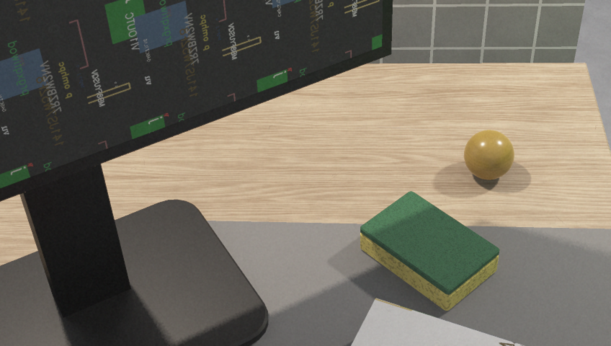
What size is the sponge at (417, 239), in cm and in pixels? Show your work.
True size ≈ 9.7 cm
Endpoints: (380, 212), (478, 284)
Size in pixels = √((478 - 380)² + (284 - 212)²) = 122 px
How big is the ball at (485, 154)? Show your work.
True size ≈ 4.1 cm
Endpoints: (464, 154), (514, 154)
Size in pixels = 514 - 464 = 50 px
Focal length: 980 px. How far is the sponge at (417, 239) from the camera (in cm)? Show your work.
Depth = focal length × true size / size in pixels = 980 × 9.7 / 122 = 77.9 cm
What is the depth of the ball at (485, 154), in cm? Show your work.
Depth = focal length × true size / size in pixels = 980 × 4.1 / 50 = 80.4 cm
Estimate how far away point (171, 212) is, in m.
0.82
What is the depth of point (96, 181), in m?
0.68
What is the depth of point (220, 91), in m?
0.67
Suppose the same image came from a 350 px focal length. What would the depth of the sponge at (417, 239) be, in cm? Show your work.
Depth = focal length × true size / size in pixels = 350 × 9.7 / 122 = 27.8 cm
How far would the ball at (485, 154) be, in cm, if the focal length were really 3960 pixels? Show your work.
Depth = focal length × true size / size in pixels = 3960 × 4.1 / 50 = 324.7 cm
